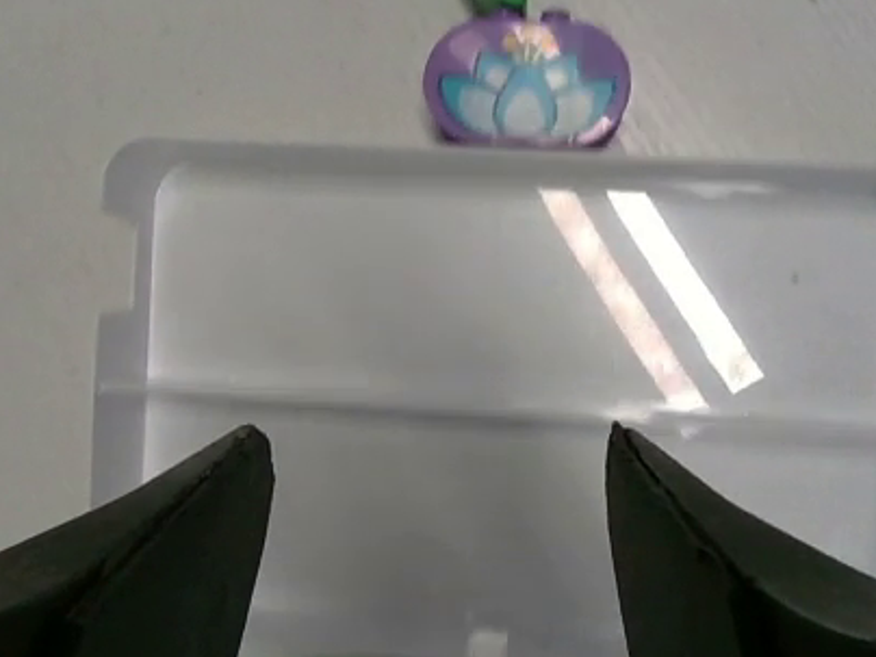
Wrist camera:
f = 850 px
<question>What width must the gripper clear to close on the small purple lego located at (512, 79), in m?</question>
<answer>0.039 meters, roughly.</answer>
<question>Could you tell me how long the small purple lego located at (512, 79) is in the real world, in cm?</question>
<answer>Best guess, 6.3 centimeters.</answer>
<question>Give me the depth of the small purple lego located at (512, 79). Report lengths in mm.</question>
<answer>I'd estimate 259 millimeters.</answer>
